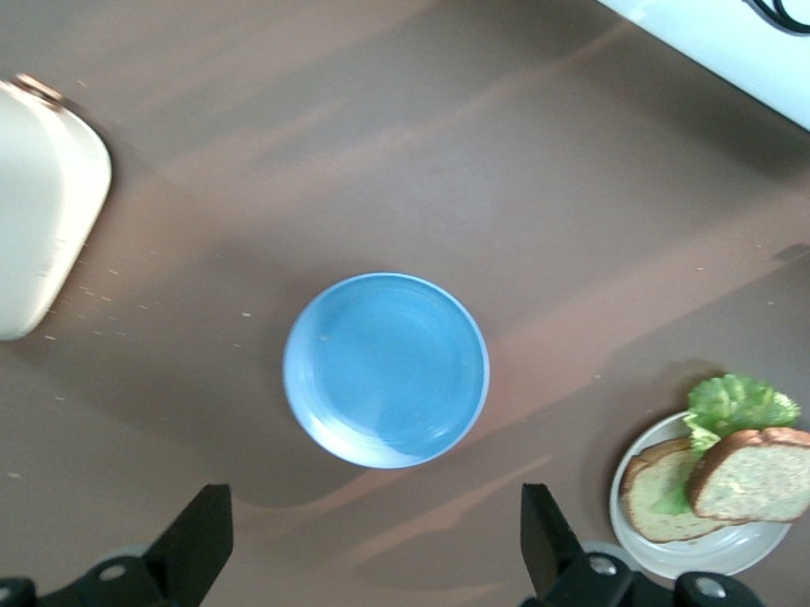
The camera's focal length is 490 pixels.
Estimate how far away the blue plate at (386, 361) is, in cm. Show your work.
Physical size ≈ 20.0 cm
Edges: (284, 370), (487, 370)
Apparent size = 487 - 284 = 203 px
Depth = focal length · physical size / apparent size = 490 · 20.0 / 203 = 48.3 cm
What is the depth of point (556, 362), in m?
0.510
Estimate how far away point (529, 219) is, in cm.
48.2
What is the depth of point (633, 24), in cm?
45.3
